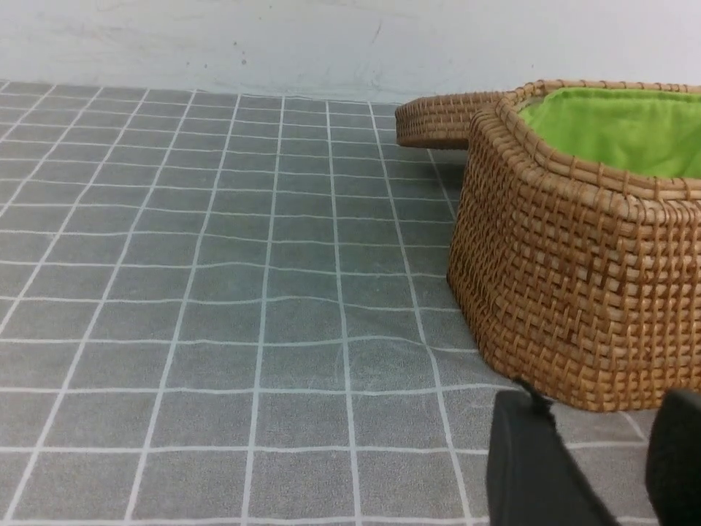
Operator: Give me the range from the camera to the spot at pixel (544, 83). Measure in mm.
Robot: 411
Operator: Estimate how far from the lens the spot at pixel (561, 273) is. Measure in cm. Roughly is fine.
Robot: 32
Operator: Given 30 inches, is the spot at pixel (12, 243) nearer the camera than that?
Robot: Yes
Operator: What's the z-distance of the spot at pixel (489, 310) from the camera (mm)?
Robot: 364
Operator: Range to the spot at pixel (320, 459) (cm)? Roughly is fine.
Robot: 30
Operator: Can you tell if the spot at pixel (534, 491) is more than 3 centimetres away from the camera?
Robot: Yes
